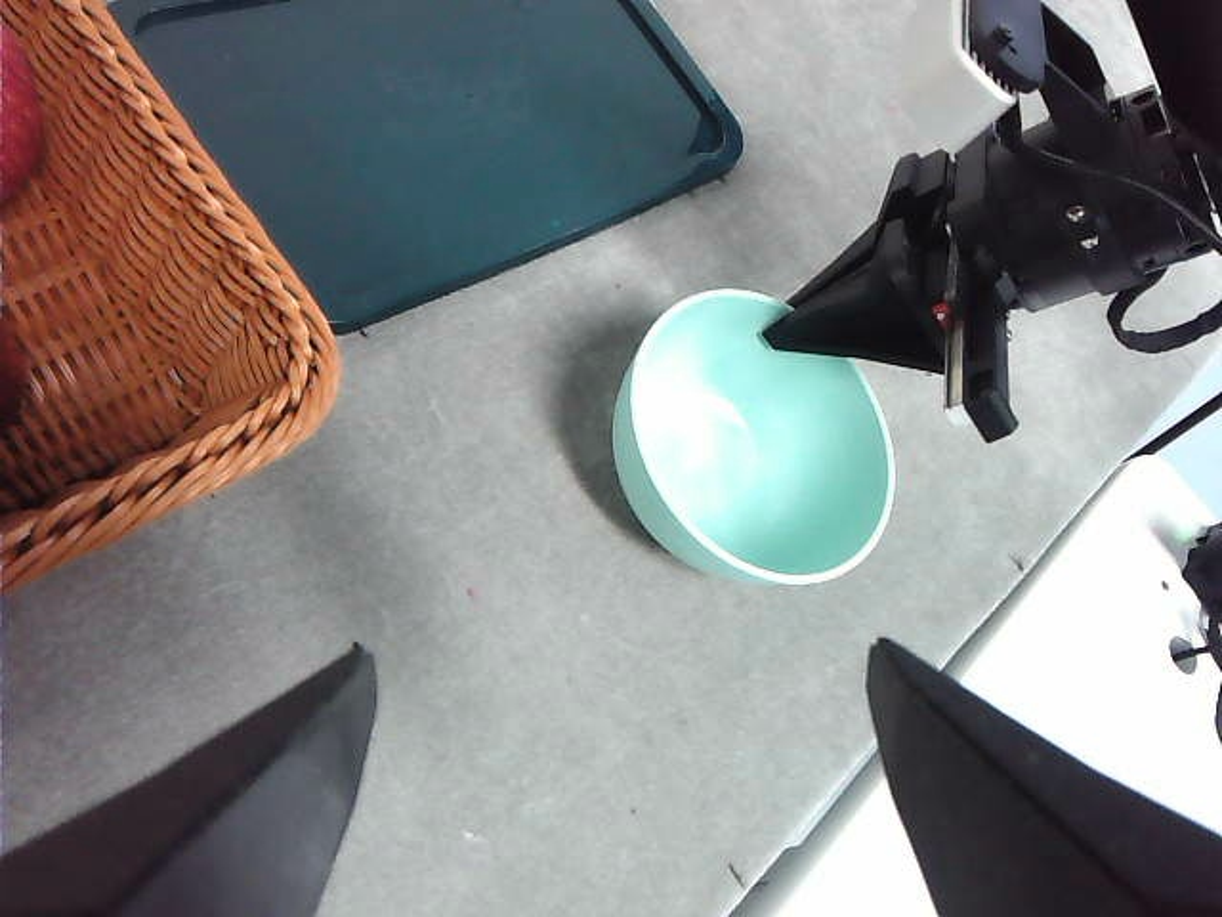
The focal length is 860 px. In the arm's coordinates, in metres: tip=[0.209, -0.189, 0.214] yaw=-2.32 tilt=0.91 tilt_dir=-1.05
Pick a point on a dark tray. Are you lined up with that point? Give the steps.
Dark tray: at (442, 132)
Spot straight below the gripper: (416, 819)
Gap right in the picture ≈ -0.024 m, after correcting for the viewing angle (in raw pixels, the point is right of the landing spot)
Gap up in the picture ≈ 0.282 m
Picture right, in the arm's axes = (cos(yaw), sin(yaw)) = (cos(-2.32), sin(-2.32)) = (-0.681, -0.732)
Picture up, in the arm's axes = (-sin(yaw), cos(yaw)) = (0.732, -0.681)
Move = gap right × picture right + gap up × picture up = -0.024 × (-0.681, -0.732) + 0.282 × (0.732, -0.681) = (0.223, -0.174) m
New position = tip + move = (0.209, -0.189) + (0.223, -0.174) = (0.432, -0.363) m
Length of the move = √(0.223² + (-0.174)²) = 0.283 m
Lined up (within 0.02 m)? 0.283 ≥ 0.02, so no
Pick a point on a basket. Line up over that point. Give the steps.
Basket: at (132, 327)
Spot straight below the gripper: (416, 819)
Gap right in the picture ≈ -0.116 m
Gap up in the picture ≈ 0.149 m
Picture right, in the arm's axes = (cos(yaw), sin(yaw)) = (cos(-2.32), sin(-2.32)) = (-0.681, -0.732)
Picture up, in the arm's axes = (-sin(yaw), cos(yaw)) = (0.732, -0.681)
Move = gap right × picture right + gap up × picture up = -0.116 × (-0.681, -0.732) + 0.149 × (0.732, -0.681) = (0.188, -0.017) m
New position = tip + move = (0.209, -0.189) + (0.188, -0.017) = (0.397, -0.206) m
Length of the move = √(0.188² + (-0.017)²) = 0.189 m
Already lined up (within 0.02 m)? 0.189 ≥ 0.02, so no
